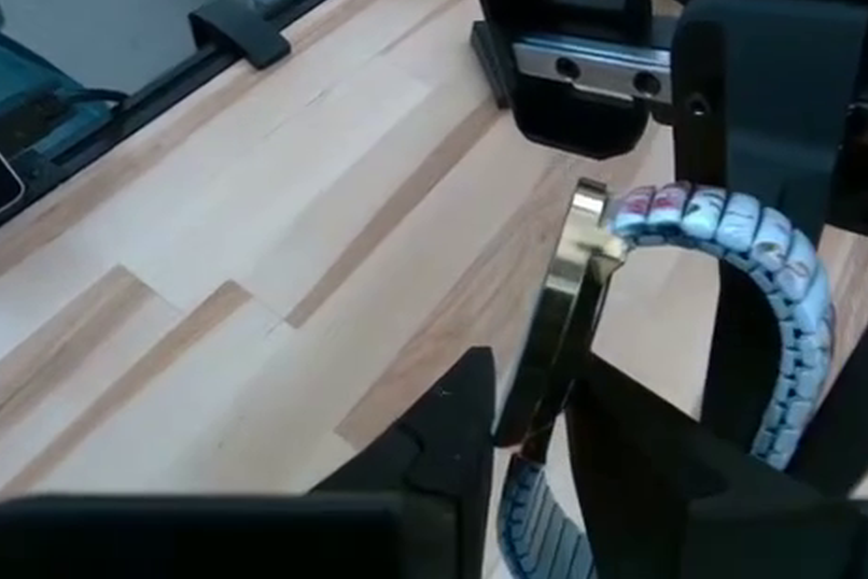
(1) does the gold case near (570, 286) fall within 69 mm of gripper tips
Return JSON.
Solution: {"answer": true}
